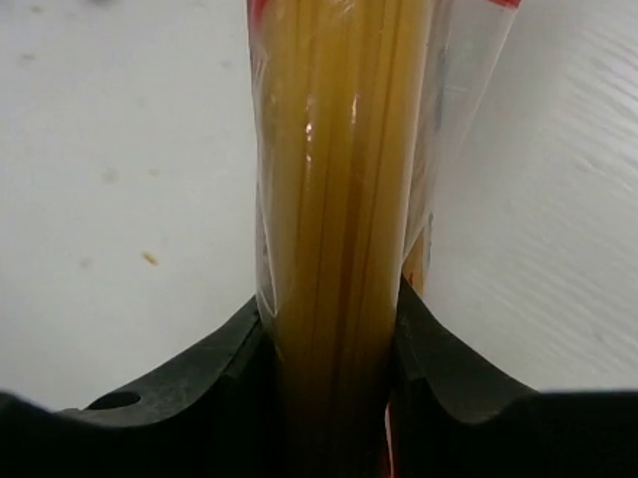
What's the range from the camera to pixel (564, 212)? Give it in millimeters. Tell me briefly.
The distance from the camera to pixel (564, 212) is 210 mm.
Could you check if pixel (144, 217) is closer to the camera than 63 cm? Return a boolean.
true
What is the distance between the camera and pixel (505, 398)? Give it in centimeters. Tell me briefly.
Pixel (505, 398) has a depth from the camera of 7.2 cm.
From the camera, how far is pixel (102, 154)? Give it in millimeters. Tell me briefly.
Relative to the camera, pixel (102, 154) sits at a depth of 297 mm.
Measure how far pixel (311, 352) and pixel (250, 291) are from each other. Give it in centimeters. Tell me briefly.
The distance from pixel (311, 352) to pixel (250, 291) is 16.8 cm.
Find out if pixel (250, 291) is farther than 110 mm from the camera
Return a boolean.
true
